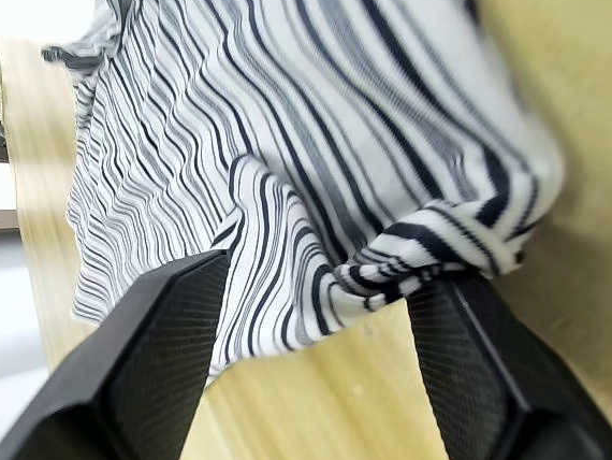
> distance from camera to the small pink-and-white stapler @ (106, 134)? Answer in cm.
I can't answer that: there isn't a small pink-and-white stapler in the photo.
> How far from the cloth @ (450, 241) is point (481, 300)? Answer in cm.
approx. 1.4 centimeters
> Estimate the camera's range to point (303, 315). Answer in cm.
approx. 10.1 centimeters
